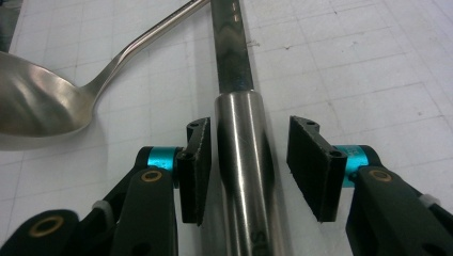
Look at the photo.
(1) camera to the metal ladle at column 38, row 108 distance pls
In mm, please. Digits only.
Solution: 113
